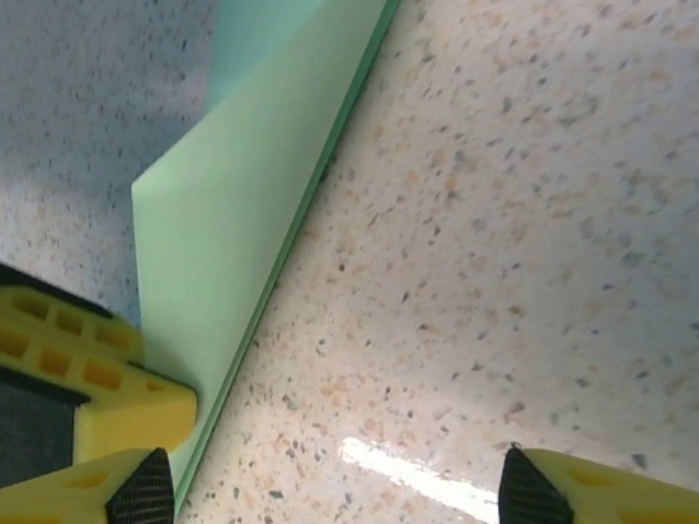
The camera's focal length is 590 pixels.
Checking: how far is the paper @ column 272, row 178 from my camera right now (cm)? 14.4 cm.
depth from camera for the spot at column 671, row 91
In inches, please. The spot at column 671, row 91 sits about 4.6 in away.
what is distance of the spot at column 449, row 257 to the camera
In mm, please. Depth: 146 mm.
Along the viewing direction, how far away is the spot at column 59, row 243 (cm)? It's 26.2 cm away.
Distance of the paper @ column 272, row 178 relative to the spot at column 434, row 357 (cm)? Around 5.9 cm, point to point.
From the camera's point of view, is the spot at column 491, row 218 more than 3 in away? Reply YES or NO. YES
